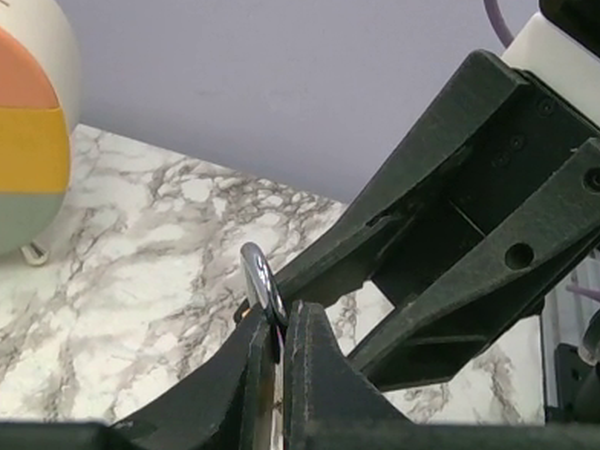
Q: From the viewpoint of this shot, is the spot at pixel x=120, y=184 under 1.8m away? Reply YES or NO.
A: YES.
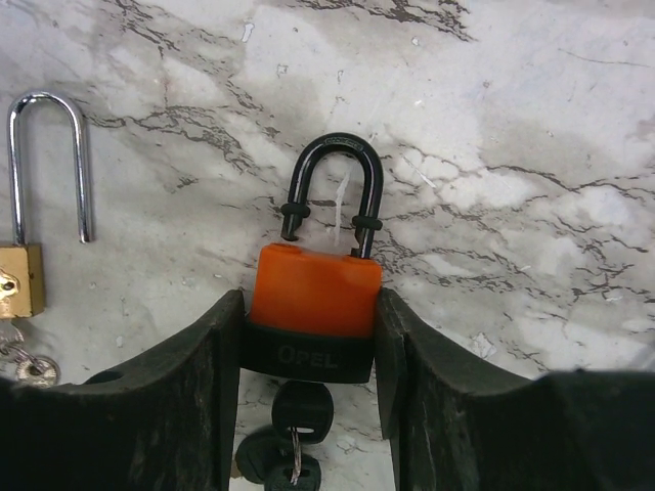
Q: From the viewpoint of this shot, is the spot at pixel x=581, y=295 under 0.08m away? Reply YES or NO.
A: NO.
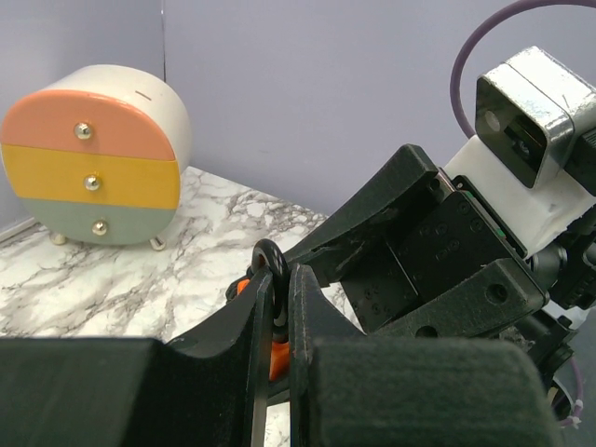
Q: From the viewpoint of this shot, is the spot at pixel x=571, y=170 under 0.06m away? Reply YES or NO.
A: NO.
